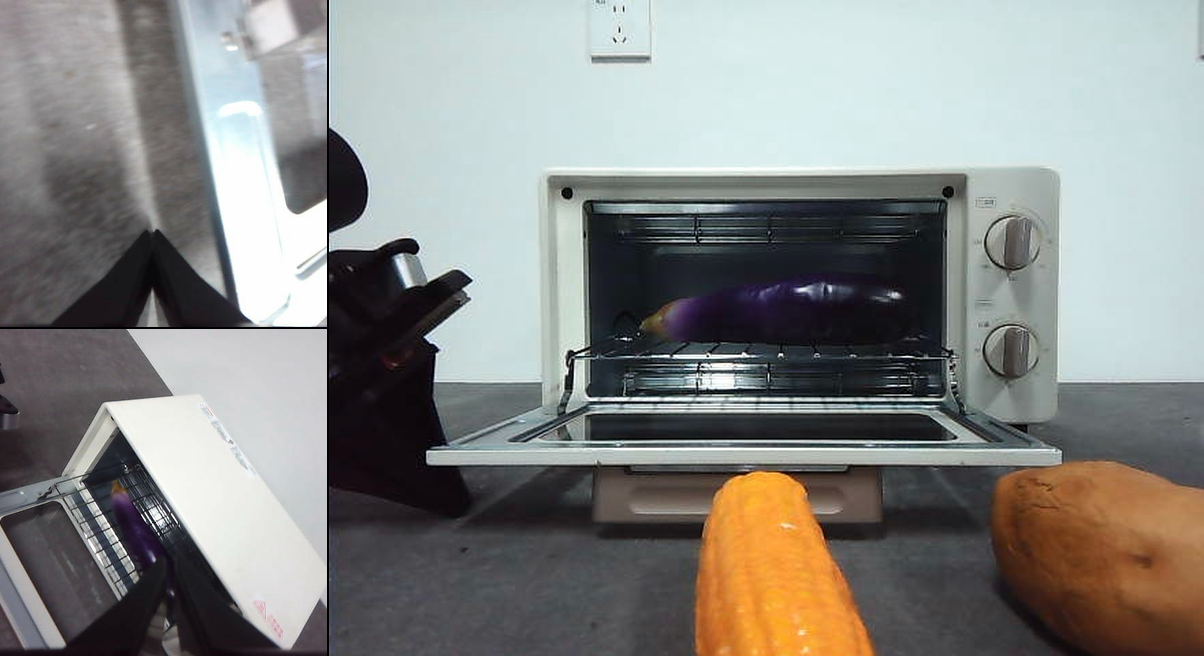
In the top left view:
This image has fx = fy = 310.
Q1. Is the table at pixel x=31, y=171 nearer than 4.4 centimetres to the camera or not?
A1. Nope

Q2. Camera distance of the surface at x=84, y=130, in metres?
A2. About 0.12 metres

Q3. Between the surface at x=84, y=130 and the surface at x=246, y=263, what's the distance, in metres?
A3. About 0.07 metres

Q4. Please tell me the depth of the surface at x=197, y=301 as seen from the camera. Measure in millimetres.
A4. About 72 millimetres

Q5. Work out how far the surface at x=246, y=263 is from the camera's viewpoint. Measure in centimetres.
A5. About 10 centimetres

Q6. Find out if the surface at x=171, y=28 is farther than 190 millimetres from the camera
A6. Nope

